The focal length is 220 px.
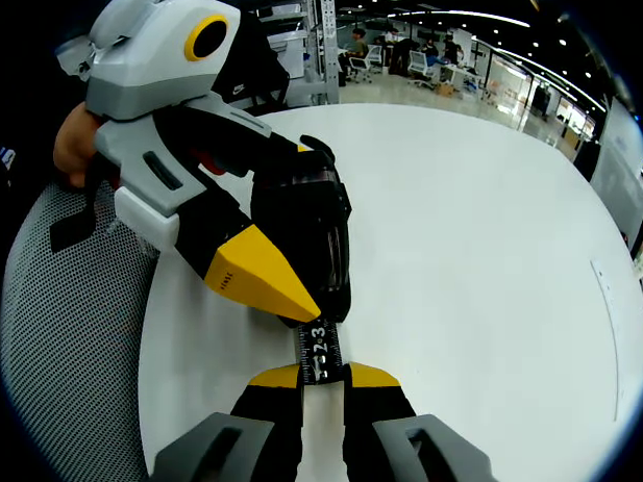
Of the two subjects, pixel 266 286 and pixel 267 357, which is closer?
pixel 266 286

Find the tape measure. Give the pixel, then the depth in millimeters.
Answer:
[311,219], 111 millimeters

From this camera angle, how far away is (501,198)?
20.6 centimetres

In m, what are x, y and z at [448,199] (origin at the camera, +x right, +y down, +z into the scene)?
(0.134, -0.046, 0.204)

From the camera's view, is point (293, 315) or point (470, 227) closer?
point (293, 315)

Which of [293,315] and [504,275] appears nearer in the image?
[293,315]

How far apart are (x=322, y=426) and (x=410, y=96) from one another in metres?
3.70

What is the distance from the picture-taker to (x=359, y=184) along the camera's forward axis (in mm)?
220

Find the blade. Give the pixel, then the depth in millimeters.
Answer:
(317,351), 107 millimeters

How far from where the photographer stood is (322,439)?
9.3cm

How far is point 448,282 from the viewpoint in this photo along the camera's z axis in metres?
0.15

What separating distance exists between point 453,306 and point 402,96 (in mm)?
3508

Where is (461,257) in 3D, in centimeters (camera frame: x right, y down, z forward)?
(12.0, 1.3, 16.2)

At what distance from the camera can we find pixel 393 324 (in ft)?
0.45

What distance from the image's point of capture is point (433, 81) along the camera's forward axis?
2.85 m

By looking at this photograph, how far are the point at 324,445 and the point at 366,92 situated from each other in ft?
11.78

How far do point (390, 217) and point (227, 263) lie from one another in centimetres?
15.0

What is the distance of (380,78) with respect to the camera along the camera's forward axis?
321.0 cm

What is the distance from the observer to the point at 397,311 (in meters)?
0.14
